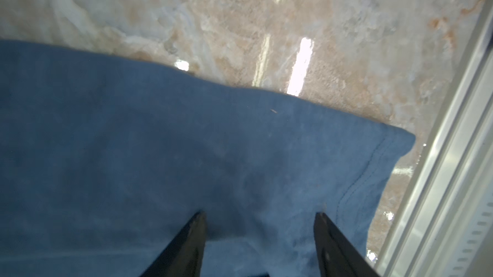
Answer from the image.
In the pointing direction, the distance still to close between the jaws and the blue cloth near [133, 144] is 2 centimeters.
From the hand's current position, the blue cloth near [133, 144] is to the left.
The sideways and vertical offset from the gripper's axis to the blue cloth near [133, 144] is 7 centimeters left and 3 centimeters up.
